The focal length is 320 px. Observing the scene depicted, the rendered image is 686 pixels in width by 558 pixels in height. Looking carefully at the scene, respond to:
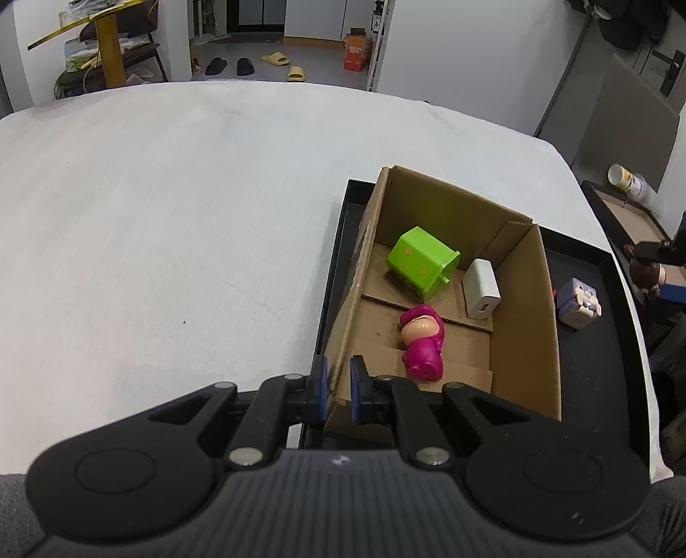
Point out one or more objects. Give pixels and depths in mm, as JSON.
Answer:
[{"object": "black tray", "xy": [600, 368], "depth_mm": 283}, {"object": "green toy bin", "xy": [422, 262], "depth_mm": 258}, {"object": "open cardboard box", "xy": [527, 326], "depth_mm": 226}, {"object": "blue-white cube toy", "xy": [578, 302], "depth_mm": 276}, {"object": "white charger", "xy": [482, 289], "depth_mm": 265}, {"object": "magenta figurine", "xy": [422, 343], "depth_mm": 237}]

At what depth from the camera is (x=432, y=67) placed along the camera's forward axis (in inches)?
46.77

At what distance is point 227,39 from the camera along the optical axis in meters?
2.070

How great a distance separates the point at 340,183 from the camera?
1.273 ft

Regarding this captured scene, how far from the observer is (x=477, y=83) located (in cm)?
120.2

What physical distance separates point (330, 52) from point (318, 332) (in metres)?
2.473

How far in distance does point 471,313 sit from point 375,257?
0.350ft

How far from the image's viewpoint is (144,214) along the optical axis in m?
0.324

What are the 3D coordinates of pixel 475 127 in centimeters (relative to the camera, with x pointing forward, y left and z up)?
(55.0, -27.5, 32.9)

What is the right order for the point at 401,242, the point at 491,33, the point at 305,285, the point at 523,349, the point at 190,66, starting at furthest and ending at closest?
the point at 190,66
the point at 491,33
the point at 305,285
the point at 401,242
the point at 523,349

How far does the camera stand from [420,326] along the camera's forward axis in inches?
9.61

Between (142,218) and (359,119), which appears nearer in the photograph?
(142,218)

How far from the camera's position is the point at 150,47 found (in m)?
0.974

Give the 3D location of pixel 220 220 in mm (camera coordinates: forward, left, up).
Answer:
(329, 131, 75)

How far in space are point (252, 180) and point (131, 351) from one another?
24.5 cm

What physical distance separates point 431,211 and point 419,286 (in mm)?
69

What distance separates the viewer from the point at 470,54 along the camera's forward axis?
108.5 cm

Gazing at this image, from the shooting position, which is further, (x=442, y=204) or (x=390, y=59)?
(x=390, y=59)
